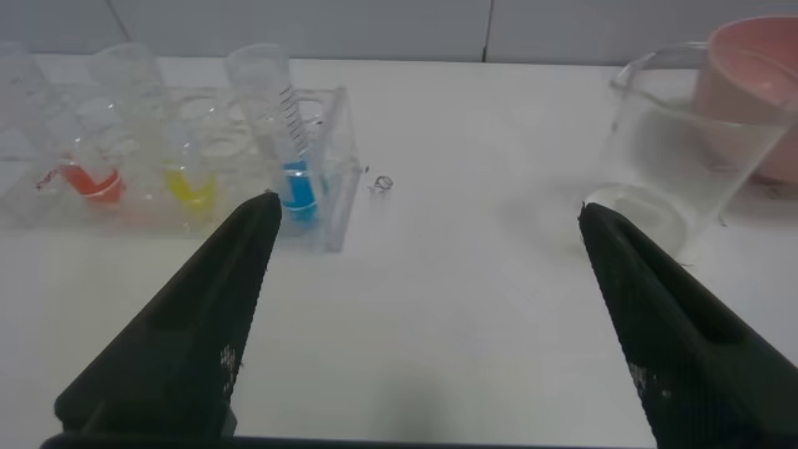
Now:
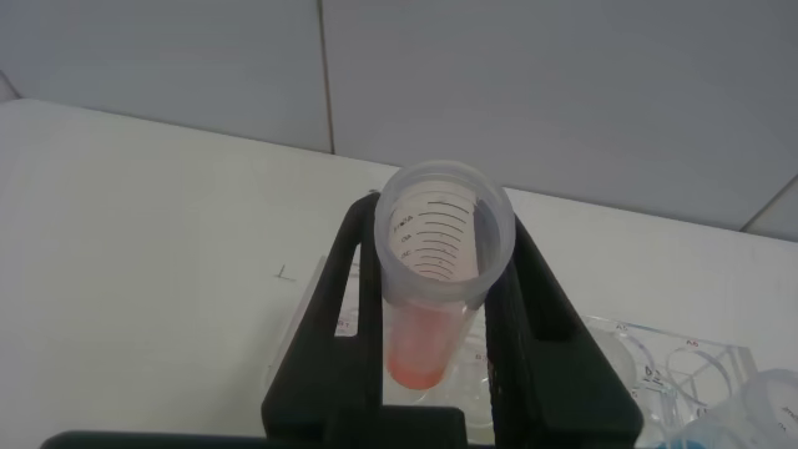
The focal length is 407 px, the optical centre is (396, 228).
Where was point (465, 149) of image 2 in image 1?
[233, 26]
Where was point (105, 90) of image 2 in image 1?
out of view
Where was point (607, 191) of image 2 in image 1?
[362, 46]
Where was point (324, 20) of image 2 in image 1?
out of view
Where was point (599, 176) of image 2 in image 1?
[348, 31]
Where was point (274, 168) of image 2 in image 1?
[79, 72]
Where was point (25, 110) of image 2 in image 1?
out of view
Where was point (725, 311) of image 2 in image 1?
[438, 116]
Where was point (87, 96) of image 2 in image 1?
out of view
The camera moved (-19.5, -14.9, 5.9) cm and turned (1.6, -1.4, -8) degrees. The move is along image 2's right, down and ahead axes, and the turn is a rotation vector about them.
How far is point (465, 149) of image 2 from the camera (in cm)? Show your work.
Same point in image 1: (233, 26)
Lens distortion: small
Without the rotation = (233, 26) rotated by (-1.6, 1.4, 8) degrees = (275, 22)
Parallax in x = 275 − 465 = -190 px
Pixels from centre = 275 − 396 = -121 px
Depth = (focal length × move right − pixels from centre × move ahead) ÷ parallax = (407 × (-19.5) − (-121) × 5.9) ÷ (-190) = (-7936.5 − (-713.9)) ÷ (-190) = -7222.6 ÷ (-190) = 38.0 cm
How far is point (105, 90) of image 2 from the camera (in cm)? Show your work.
Same point in image 1: out of view, so can't triangulate
Depth by eye ≈ 42.6 cm
